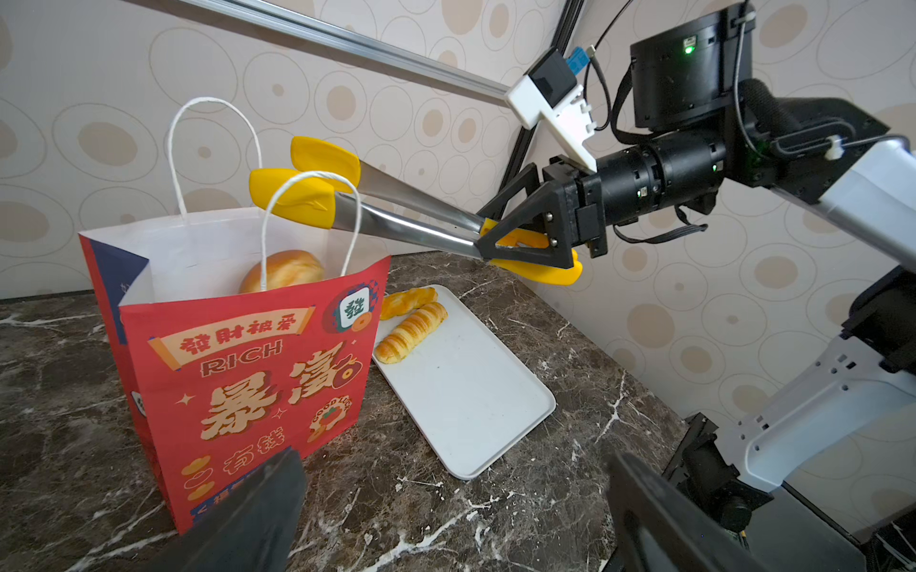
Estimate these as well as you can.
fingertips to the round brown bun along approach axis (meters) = 0.240
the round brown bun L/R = left
